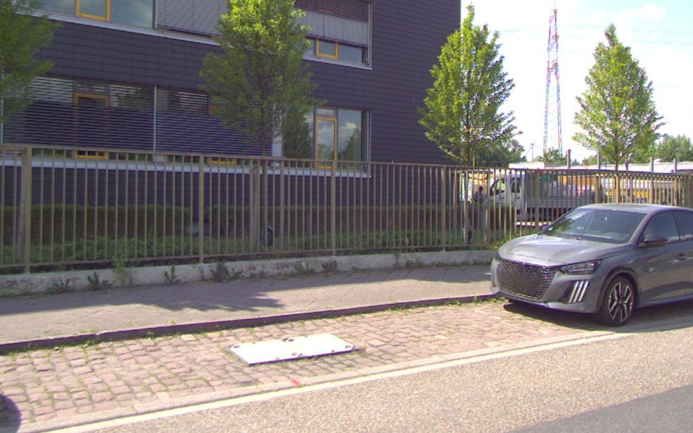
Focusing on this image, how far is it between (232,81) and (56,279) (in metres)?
4.91

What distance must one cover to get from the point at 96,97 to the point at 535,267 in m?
15.9

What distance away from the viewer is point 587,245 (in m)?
7.51

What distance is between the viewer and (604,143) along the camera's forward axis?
16.2 metres

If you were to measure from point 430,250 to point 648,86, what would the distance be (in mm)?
8440

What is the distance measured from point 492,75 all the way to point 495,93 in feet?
1.47

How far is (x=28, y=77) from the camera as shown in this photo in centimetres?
877

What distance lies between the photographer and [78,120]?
51.4ft

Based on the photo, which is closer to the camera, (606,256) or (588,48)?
(606,256)

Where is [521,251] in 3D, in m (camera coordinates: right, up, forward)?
(2.26, -0.43, 7.83)

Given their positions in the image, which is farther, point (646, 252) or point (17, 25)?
point (17, 25)

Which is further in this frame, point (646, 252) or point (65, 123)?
point (65, 123)

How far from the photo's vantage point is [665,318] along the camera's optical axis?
7.74 metres

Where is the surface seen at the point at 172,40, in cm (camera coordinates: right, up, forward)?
(-517, 499, 1685)

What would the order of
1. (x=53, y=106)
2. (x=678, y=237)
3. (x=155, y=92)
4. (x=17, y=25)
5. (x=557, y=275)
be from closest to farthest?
(x=557, y=275) → (x=678, y=237) → (x=17, y=25) → (x=53, y=106) → (x=155, y=92)

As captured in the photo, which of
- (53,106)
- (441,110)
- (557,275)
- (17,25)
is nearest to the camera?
(557,275)

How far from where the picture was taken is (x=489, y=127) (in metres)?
14.0

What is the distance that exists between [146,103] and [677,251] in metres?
13.9

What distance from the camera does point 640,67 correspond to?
1593 cm

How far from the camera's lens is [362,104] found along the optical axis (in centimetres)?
2158

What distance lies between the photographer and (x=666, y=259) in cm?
824

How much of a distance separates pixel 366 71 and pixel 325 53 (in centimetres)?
177

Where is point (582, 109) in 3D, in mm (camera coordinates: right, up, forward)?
(6256, 2758, 15992)
